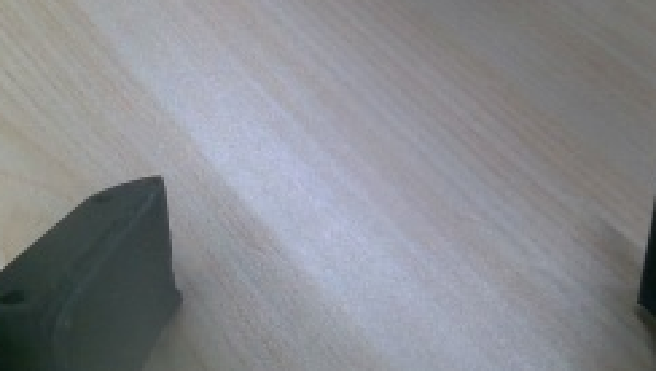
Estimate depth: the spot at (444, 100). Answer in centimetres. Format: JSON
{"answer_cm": 11.9}
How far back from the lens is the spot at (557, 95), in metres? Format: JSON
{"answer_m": 0.118}
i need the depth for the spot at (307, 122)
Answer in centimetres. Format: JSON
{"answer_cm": 11.9}
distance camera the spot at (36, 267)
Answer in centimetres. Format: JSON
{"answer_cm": 6.4}
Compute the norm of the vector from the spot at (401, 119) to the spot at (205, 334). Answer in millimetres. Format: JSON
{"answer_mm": 55}
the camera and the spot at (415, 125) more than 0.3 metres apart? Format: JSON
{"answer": false}
